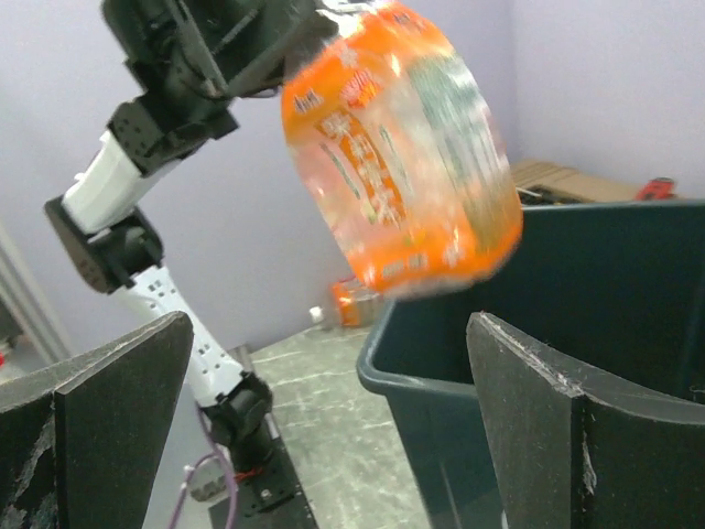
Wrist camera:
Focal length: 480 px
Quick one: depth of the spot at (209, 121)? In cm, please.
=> 40.3
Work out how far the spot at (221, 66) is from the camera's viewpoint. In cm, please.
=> 27.9
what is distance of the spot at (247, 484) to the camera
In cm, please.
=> 67.3
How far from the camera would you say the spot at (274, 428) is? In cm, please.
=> 77.1
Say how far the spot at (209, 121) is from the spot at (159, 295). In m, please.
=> 0.282
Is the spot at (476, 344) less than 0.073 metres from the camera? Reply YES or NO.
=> NO
